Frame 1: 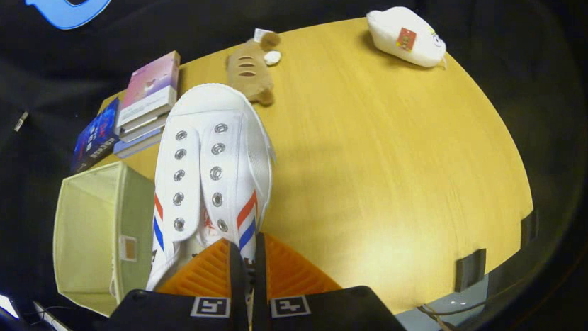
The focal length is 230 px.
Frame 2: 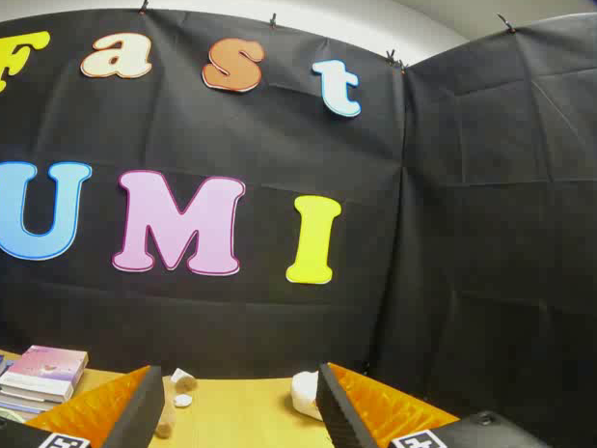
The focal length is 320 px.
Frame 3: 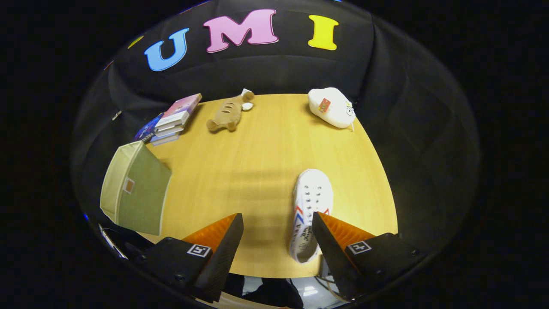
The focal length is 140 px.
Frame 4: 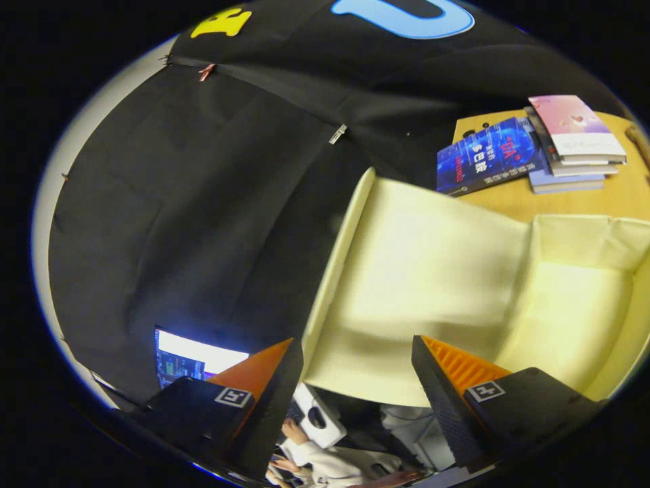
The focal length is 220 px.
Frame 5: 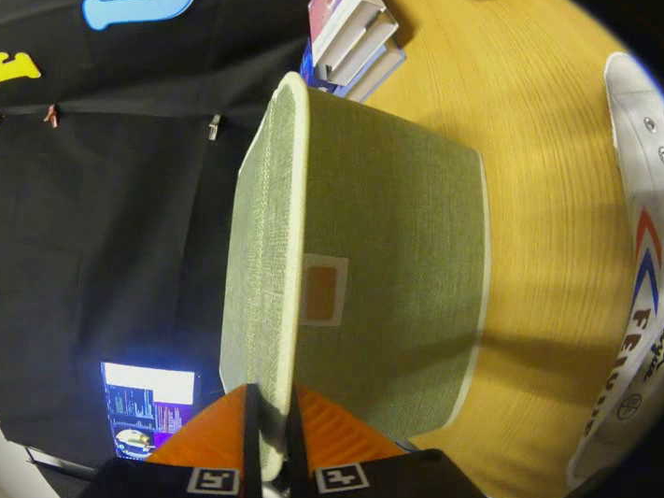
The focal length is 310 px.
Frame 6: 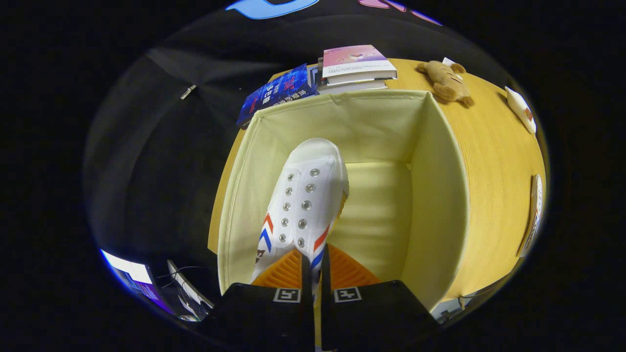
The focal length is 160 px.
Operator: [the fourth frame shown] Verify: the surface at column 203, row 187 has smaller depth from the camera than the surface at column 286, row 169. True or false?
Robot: true
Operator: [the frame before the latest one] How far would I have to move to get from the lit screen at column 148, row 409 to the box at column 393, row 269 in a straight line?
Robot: From the lit screen at column 148, row 409 to the box at column 393, row 269 it is 42.5in.
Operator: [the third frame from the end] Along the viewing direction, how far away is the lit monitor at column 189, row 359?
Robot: The camera depth at the lit monitor at column 189, row 359 is 22.1in.
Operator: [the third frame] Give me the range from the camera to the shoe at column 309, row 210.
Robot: The distance from the camera to the shoe at column 309, row 210 is 9.5in.
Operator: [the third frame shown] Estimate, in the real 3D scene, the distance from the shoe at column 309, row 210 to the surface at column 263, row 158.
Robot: The Euclidean distance from the shoe at column 309, row 210 to the surface at column 263, row 158 measures 8.6in.
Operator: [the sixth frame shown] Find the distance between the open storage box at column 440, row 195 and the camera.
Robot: The open storage box at column 440, row 195 sits 4.5in from the camera.
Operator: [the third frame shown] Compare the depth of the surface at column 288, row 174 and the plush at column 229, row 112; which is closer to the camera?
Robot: In the depth comparison of the surface at column 288, row 174 and the plush at column 229, row 112, the closer one is the surface at column 288, row 174.
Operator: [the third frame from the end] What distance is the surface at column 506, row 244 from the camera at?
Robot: The z-distance from the camera to the surface at column 506, row 244 is 6.5in.
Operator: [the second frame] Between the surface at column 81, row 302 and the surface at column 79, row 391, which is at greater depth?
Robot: As for the surface at column 81, row 302 and the surface at column 79, row 391, the farther away is the surface at column 81, row 302.
